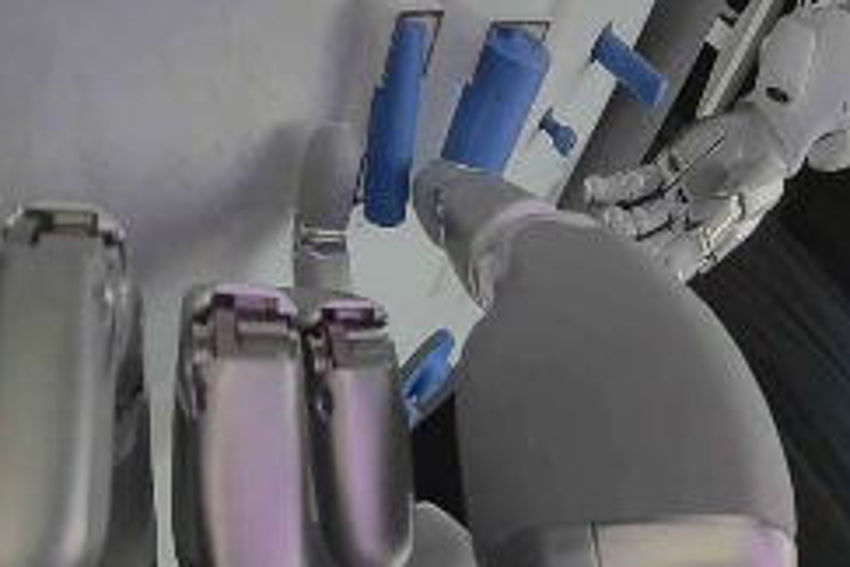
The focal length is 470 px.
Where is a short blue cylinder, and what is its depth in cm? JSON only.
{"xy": [512, 64], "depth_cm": 14.1}
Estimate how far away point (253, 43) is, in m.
0.105
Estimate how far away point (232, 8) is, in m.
0.095
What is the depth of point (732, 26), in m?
1.204
